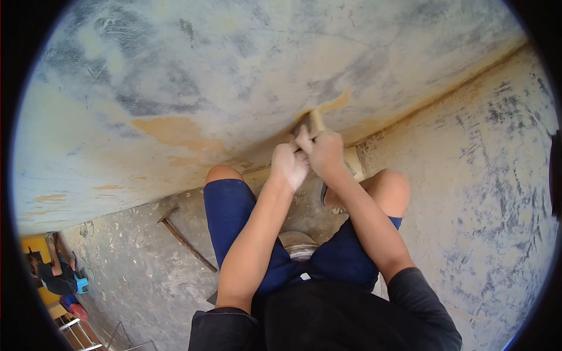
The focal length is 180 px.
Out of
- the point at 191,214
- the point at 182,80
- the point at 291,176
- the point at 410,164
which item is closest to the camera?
the point at 182,80

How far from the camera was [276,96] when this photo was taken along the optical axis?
0.23 metres

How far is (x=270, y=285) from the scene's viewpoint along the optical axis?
0.36m

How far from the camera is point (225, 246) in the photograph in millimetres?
340

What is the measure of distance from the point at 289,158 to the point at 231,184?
128 millimetres

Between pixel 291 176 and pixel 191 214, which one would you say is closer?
pixel 291 176

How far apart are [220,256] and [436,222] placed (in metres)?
0.65

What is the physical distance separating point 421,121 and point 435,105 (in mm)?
79

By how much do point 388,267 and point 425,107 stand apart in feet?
1.46

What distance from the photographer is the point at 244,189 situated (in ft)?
1.21

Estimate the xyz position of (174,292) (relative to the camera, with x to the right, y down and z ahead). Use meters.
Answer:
(-0.716, 0.734, 0.782)

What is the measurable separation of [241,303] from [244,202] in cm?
20.4

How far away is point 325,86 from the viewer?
0.23 meters

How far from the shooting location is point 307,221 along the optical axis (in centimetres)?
88.9

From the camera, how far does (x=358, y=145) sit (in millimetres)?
862

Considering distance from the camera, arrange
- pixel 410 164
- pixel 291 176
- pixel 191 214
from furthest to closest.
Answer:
pixel 191 214 > pixel 410 164 > pixel 291 176

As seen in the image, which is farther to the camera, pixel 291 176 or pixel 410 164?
pixel 410 164

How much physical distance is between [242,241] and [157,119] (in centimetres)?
25.6

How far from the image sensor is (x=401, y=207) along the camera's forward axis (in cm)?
36.8

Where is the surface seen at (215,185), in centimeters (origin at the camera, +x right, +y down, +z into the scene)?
(-14.9, 2.0, 34.9)

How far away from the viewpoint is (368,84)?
239 mm

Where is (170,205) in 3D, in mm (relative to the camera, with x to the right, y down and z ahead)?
(-658, 162, 840)
